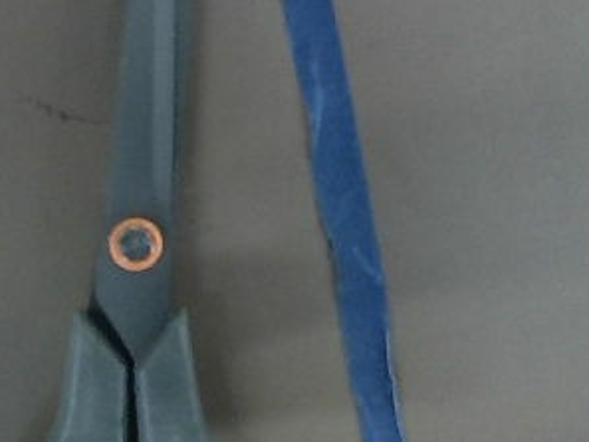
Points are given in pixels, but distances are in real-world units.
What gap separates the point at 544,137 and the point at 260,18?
0.06 m

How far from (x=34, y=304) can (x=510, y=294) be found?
0.331 feet

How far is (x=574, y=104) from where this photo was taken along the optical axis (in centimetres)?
19.8

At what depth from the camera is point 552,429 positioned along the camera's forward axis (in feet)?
0.70

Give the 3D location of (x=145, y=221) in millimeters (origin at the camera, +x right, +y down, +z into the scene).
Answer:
(-29, 0, 181)

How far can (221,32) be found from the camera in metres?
0.18

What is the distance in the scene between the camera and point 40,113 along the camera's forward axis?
180mm

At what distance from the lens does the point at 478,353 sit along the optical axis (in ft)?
0.68

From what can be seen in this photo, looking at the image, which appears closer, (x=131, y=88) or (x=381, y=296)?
(x=131, y=88)

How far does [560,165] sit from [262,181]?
2.44 inches

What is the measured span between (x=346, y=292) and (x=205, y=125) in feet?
0.15

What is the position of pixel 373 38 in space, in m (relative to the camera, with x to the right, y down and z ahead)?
(0.015, -0.036, 0.188)

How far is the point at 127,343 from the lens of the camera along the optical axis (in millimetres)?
187

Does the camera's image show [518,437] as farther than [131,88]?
Yes

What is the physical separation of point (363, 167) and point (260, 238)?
26 millimetres

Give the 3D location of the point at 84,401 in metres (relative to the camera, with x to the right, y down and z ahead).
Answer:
(-0.043, 0.037, 0.188)

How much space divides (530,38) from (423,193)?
0.122 ft

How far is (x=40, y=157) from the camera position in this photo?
182 mm

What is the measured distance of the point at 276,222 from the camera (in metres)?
0.19

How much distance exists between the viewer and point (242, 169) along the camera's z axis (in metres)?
0.19

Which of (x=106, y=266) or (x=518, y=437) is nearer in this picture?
(x=106, y=266)
